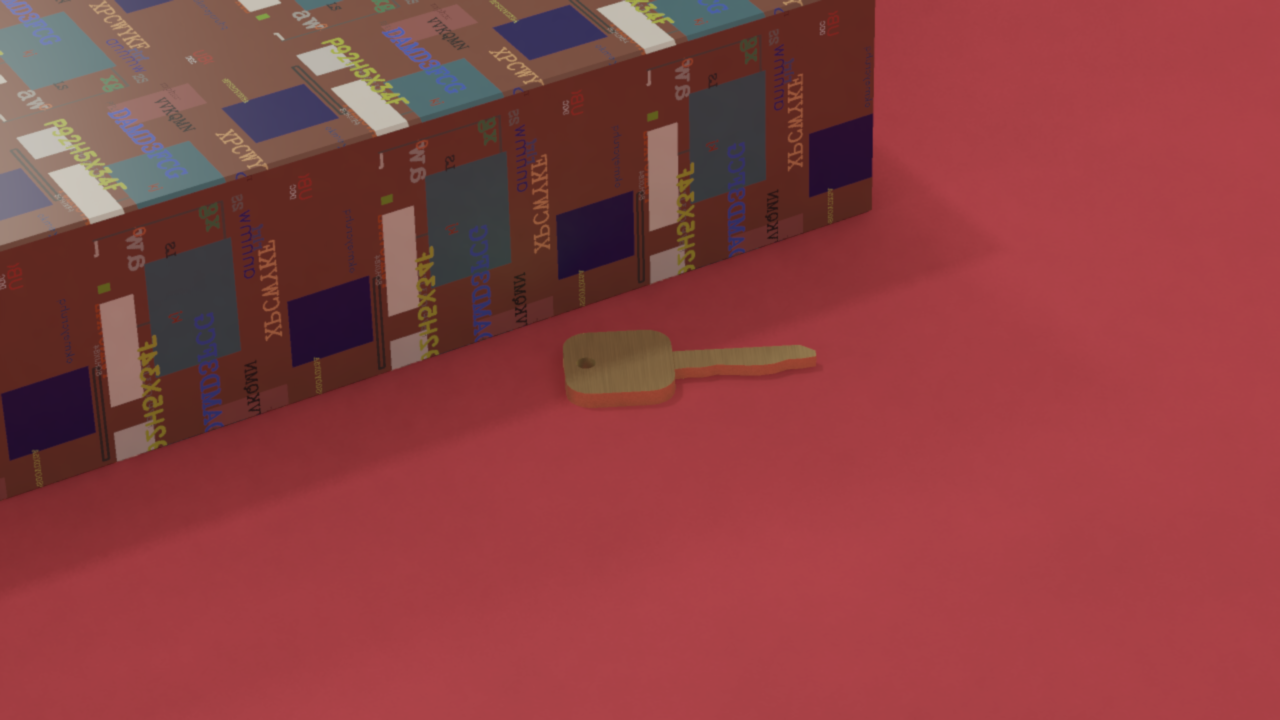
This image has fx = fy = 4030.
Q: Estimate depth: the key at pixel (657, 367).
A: About 82.3cm.
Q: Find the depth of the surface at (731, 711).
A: 73.7cm or so.
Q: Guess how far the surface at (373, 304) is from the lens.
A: It's 81.8cm away.
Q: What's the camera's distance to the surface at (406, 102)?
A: Roughly 80.7cm from the viewpoint.
